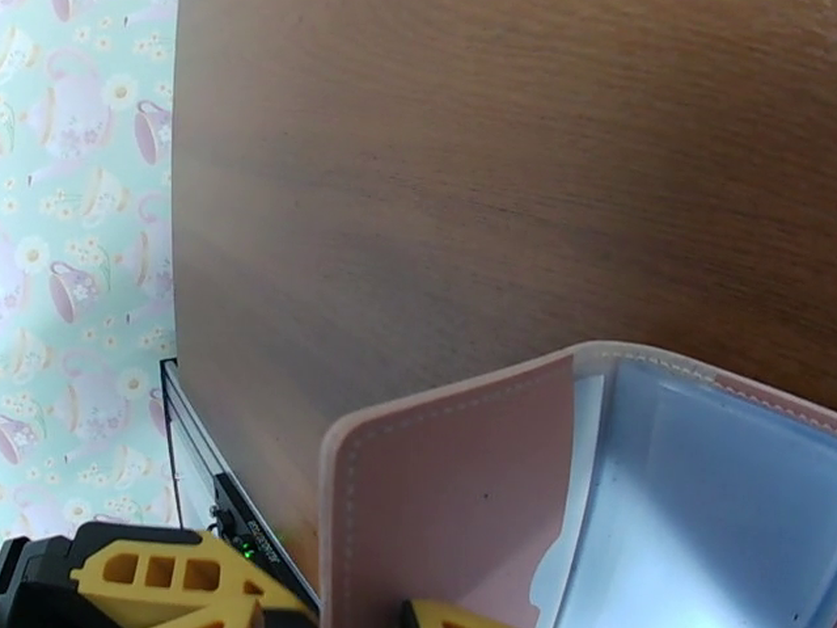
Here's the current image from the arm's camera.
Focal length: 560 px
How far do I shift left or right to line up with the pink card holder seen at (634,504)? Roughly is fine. right: 64 millimeters
